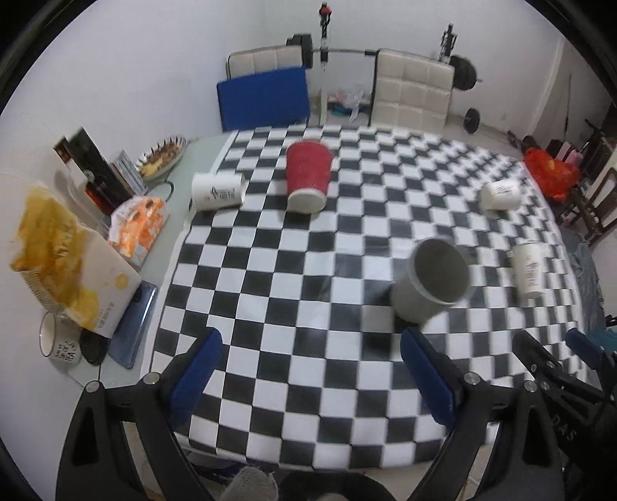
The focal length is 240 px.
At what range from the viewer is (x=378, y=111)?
3.287ft

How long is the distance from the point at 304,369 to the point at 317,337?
0.048 meters

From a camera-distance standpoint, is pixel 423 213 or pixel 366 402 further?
pixel 423 213

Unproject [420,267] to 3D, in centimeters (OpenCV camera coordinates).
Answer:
(13.9, 0.7, 27.8)

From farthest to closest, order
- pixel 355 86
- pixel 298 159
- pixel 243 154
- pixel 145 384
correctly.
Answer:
pixel 355 86 > pixel 243 154 > pixel 298 159 > pixel 145 384

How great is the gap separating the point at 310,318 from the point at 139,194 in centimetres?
50.4

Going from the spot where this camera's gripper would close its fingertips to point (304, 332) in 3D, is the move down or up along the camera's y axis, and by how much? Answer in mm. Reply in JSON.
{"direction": "down", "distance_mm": 62}

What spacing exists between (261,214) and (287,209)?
46 mm

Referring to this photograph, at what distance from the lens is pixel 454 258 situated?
254mm

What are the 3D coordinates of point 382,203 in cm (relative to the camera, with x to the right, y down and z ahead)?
(13.2, -10.7, 41.1)

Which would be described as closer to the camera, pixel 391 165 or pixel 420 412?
pixel 420 412

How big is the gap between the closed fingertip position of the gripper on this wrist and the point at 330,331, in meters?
0.193

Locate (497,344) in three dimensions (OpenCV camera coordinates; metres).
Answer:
(0.302, 0.134, 0.276)

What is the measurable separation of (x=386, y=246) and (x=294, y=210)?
0.549 feet

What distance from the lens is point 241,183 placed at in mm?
388

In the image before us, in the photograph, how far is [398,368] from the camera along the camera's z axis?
11.09 inches

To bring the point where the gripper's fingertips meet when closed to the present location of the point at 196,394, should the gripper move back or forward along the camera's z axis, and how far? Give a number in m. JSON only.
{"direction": "back", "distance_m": 0.050}

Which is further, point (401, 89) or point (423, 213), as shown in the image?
point (401, 89)

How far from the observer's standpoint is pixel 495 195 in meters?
0.356

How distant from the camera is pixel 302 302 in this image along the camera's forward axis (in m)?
0.333

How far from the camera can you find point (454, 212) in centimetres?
39.8

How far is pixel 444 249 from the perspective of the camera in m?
0.257

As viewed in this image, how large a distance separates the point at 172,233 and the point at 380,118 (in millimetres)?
1121

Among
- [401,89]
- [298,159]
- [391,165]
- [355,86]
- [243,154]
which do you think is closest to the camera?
[298,159]

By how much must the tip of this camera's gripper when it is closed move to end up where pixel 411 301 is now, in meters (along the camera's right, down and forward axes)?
(0.120, 0.012, 0.130)

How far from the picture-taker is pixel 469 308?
0.311m

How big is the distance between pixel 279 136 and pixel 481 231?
506mm
